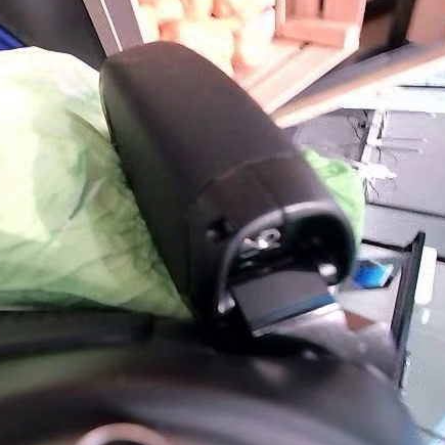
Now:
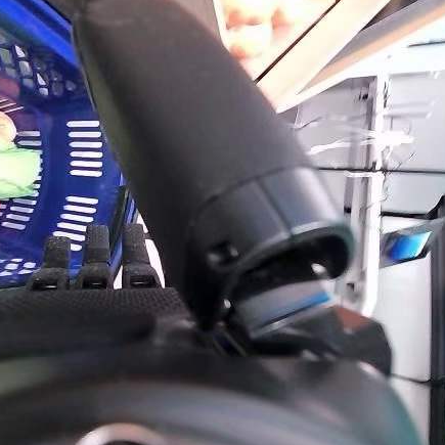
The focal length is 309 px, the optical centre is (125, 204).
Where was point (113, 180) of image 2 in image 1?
hidden
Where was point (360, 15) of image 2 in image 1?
[312, 68]
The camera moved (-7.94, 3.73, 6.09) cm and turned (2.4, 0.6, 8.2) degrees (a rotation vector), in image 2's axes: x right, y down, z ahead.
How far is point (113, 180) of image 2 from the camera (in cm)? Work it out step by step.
Match in image 1: hidden, so can't triangulate
Estimated depth ≈ 45.6 cm
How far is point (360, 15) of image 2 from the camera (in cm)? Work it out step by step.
Match in image 1: (312, 68)
Lens distortion: small
With the camera's turn undone = (312, 68) rotated by (-2.4, -0.6, -8.2) degrees = (284, 60)
Shift in x = 284 - 360 = -76 px
Pixels from centre = 284 - 125 = 159 px
Depth = (focal length × move right - pixels from centre × move ahead) / shift = (309 × (-7.94) - 159 × 6.09) / (-76) = (-2453.46 - 968.31) / (-76) = -3421.77 / (-76) = 45.0 cm
